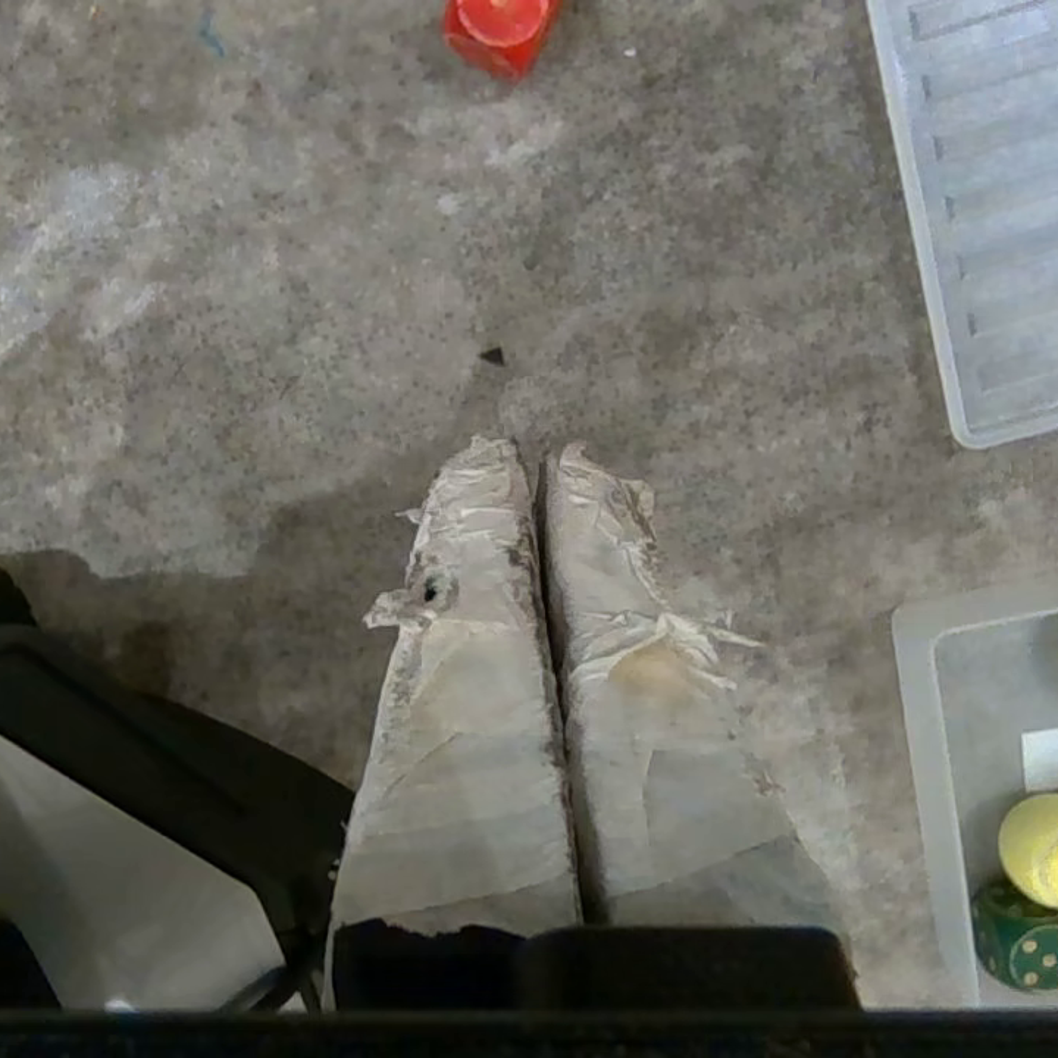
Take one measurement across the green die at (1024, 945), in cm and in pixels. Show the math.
Real span ≈ 5.1 cm
Edges: (1007, 985), (1042, 907)
Span in the image = √((1042 - 1007)² + (985 - 907)²) = 85 px
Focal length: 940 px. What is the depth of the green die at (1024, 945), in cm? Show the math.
Depth = focal length × real span / span in the image = 940 × 5.1 / 85 = 56.4 cm
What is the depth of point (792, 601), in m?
0.569
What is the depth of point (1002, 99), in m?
0.505
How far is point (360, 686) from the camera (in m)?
0.600
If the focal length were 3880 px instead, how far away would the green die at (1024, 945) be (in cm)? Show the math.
Depth = focal length × real span / span in the image = 3880 × 5.1 / 85 = 232.8 cm
